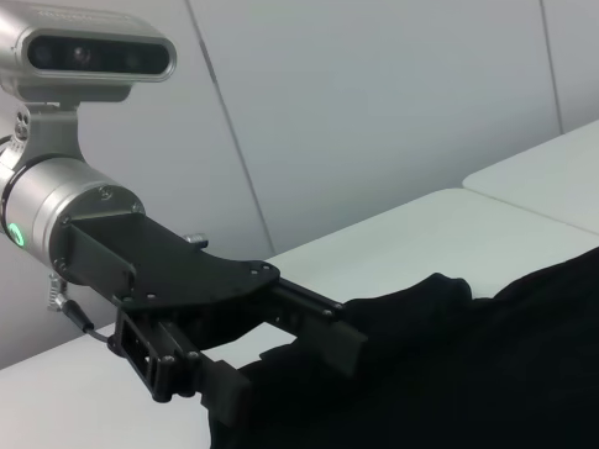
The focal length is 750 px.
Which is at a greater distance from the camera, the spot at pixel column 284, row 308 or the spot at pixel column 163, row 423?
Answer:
the spot at pixel column 163, row 423
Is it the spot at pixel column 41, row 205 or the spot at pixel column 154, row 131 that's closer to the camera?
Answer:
the spot at pixel column 41, row 205
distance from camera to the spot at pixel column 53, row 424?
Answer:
611 millimeters
